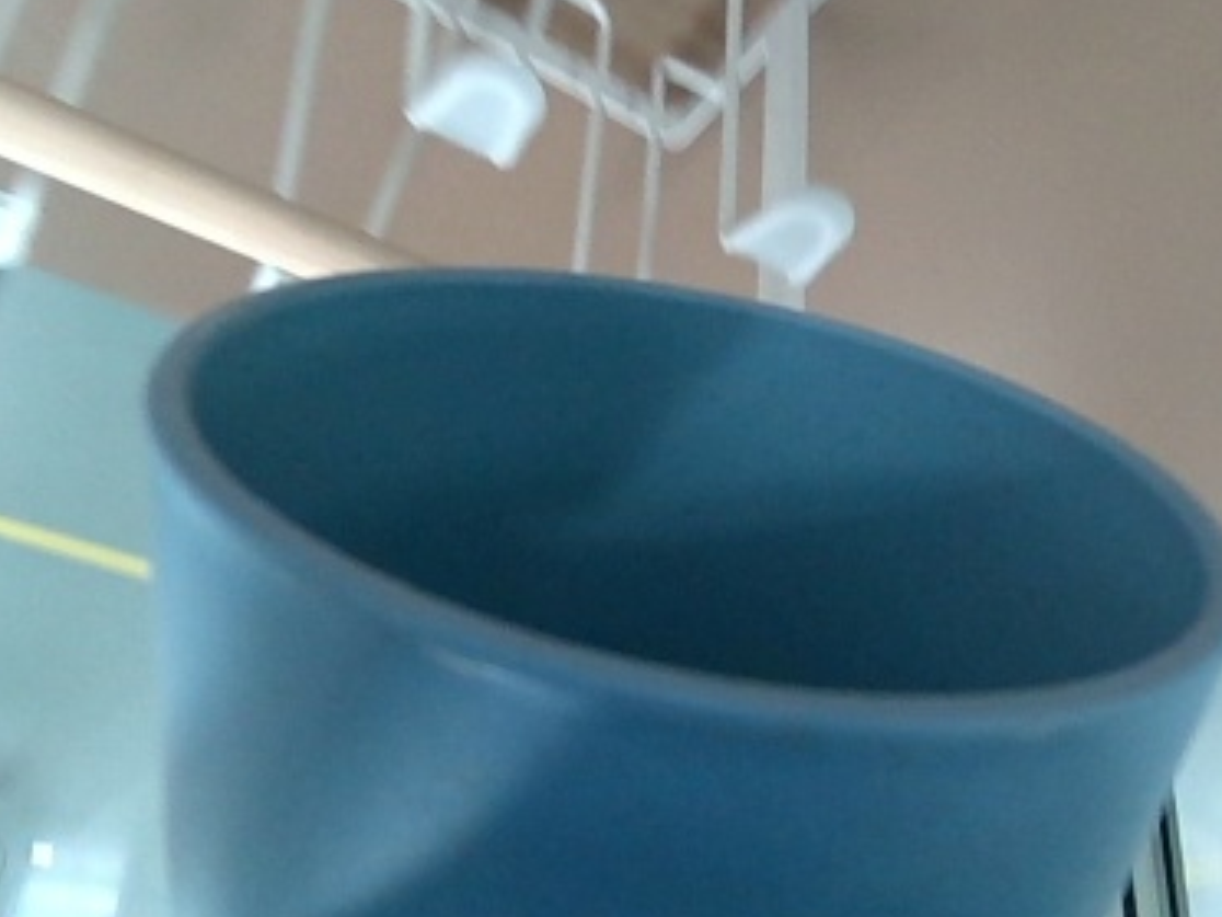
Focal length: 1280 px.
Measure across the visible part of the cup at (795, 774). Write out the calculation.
Physical size: about 6.9 cm
Edge pixels: (169, 774), (1171, 774)
Size in the image = 1171 - 169 = 1002 px
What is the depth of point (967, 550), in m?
0.13
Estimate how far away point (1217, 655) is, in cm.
8.5
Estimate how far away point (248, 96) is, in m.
0.44
